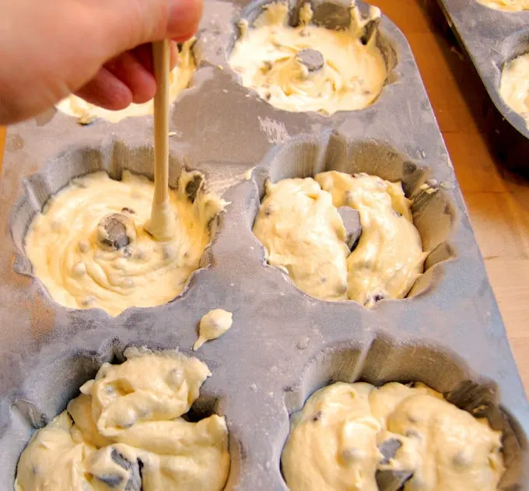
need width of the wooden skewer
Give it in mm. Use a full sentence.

From the image, the width of the wooden skewer is estimated at 6 millimetres.

